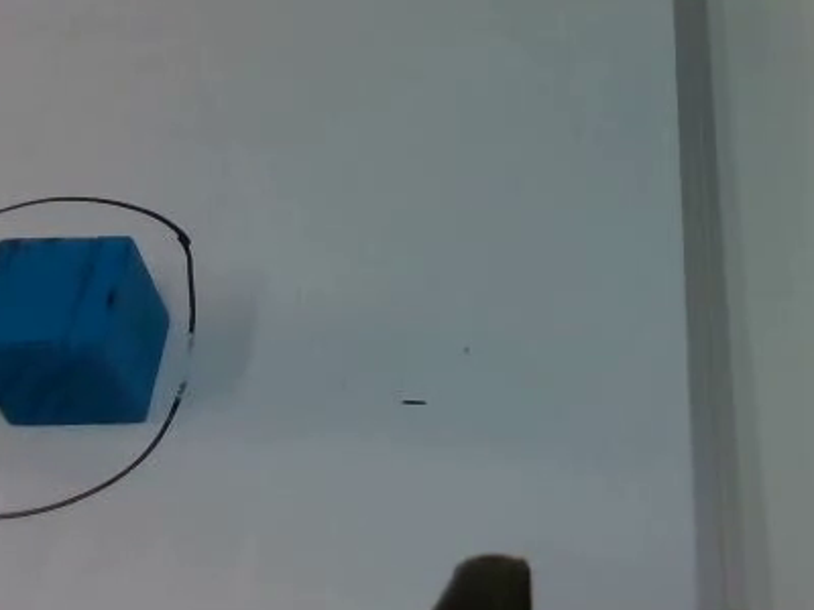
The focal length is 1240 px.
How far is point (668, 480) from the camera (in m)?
0.438
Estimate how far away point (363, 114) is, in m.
0.567
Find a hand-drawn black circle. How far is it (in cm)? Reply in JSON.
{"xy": [182, 234], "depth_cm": 51.9}
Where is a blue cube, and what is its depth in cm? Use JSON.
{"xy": [64, 336], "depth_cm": 41.9}
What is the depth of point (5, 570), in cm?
42.2
